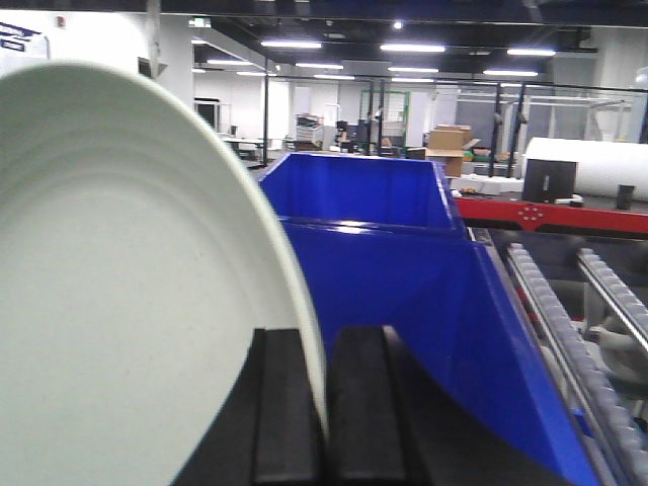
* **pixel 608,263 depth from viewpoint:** 1.161 m
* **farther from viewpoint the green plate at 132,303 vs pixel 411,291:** Pixel 411,291
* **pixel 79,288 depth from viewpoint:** 0.179 m
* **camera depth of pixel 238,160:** 0.137 m
